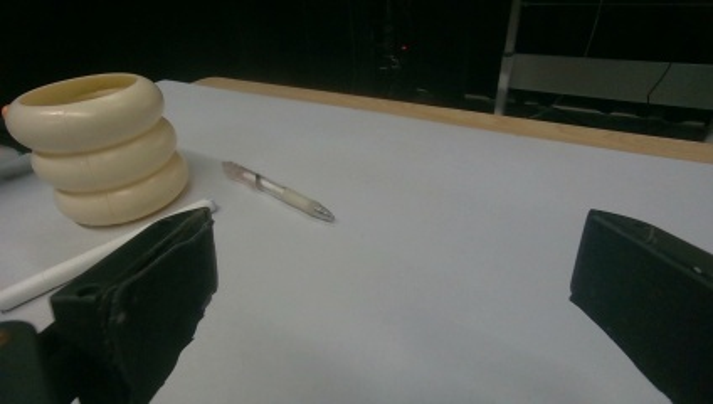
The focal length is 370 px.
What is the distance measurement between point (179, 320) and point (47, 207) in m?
0.35

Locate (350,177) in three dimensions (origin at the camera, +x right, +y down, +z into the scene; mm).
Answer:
(-5, -22, 334)

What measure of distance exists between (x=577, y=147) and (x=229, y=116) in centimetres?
40.8

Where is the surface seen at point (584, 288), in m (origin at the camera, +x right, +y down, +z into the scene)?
(0.053, 0.020, 0.084)

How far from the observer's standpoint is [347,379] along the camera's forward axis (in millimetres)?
179

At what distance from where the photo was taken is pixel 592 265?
0.08 meters

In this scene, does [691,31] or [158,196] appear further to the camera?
[691,31]

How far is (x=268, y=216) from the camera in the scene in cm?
29.3

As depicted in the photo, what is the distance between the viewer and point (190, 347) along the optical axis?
19.9 centimetres

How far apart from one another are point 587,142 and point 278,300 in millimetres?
370

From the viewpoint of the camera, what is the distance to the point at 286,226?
0.922 feet

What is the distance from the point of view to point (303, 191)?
1.055 feet

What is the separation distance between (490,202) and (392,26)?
1804 millimetres

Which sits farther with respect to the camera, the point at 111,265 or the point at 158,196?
the point at 158,196

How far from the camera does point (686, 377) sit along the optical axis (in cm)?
6.3

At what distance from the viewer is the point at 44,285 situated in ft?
0.77

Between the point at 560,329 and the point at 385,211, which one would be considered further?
the point at 385,211
